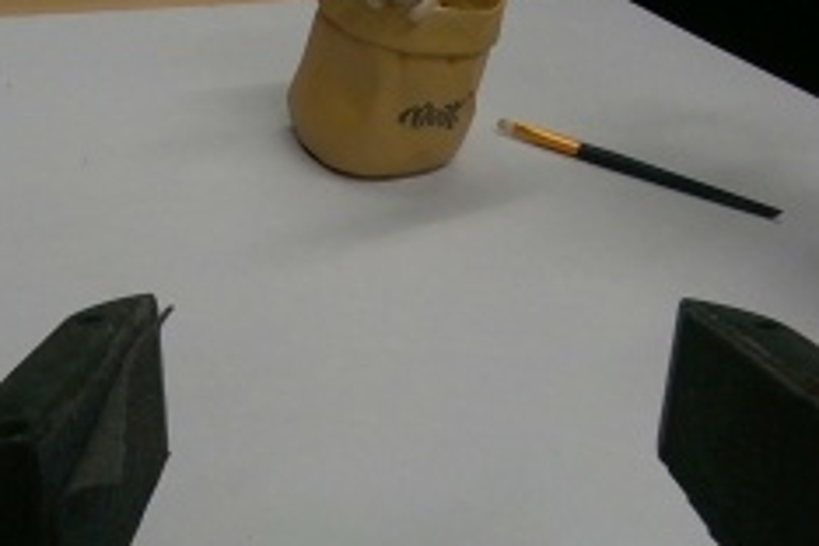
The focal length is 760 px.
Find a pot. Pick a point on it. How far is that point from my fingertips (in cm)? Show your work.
Where the fingertips would meet: at (404, 362), depth ~ 11.4 cm
Pot: at (393, 64), depth ~ 31.0 cm
Ahead = object depth - fingertip depth = 31.0 - 11.4 = 19.6 cm
Right of the fingertips ~ 1.2 cm
Down from the fingertips ~ -10.8 cm
Distance = sqrt(ahead**2 + right**2 + down**2) = sqrt(19.6**2 + 1.2**2 + (-10.8)**2) = 22.4 cm
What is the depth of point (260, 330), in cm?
25.7
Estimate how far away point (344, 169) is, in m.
0.339
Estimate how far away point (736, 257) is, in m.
0.360
